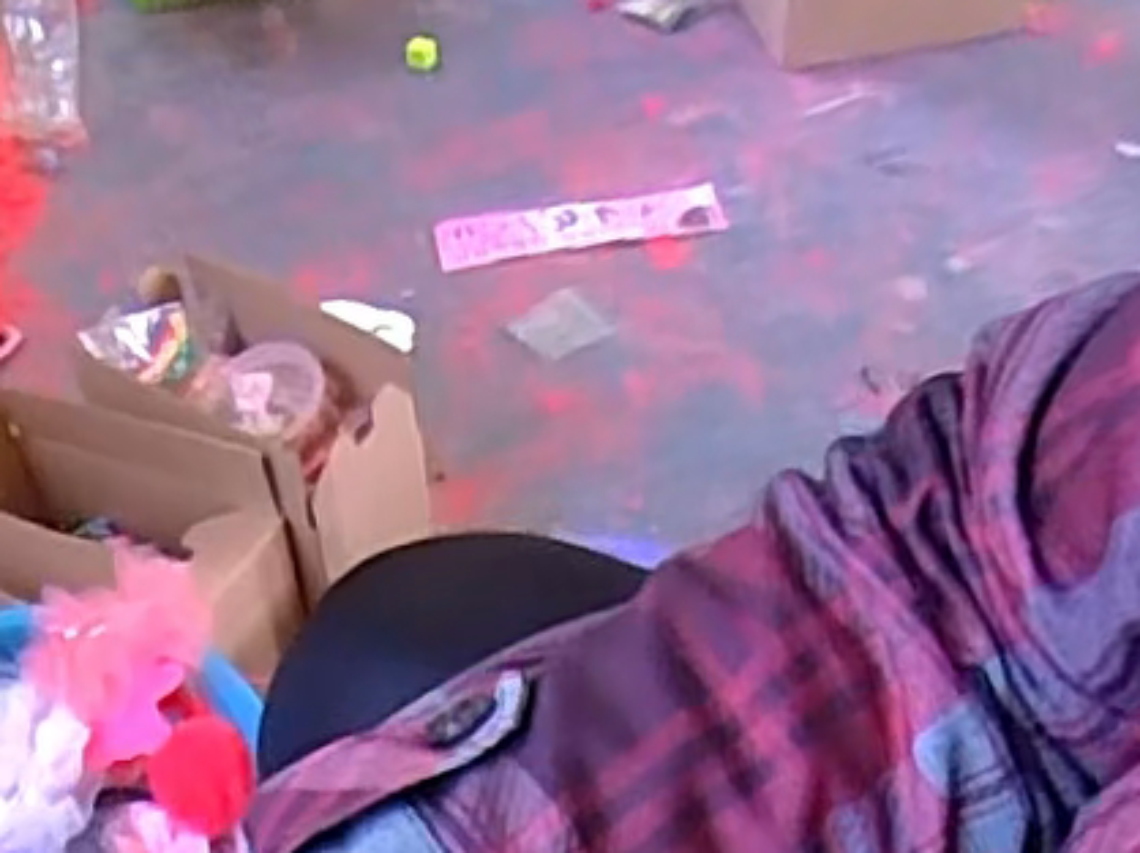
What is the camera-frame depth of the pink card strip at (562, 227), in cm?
129.9
